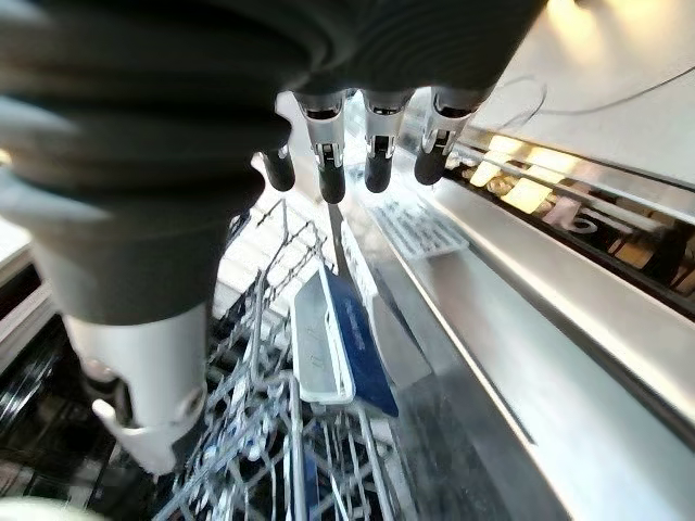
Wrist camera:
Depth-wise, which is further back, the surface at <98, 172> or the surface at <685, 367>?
the surface at <685, 367>
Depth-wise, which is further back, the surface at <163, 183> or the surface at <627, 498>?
the surface at <627, 498>
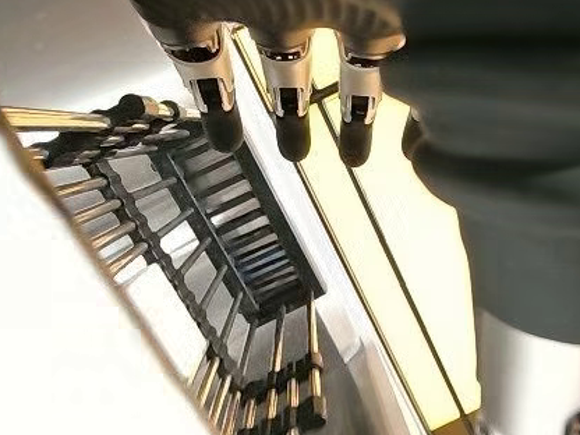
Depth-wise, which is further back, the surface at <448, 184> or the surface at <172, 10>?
the surface at <172, 10>
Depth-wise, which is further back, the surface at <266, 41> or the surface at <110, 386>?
the surface at <266, 41>
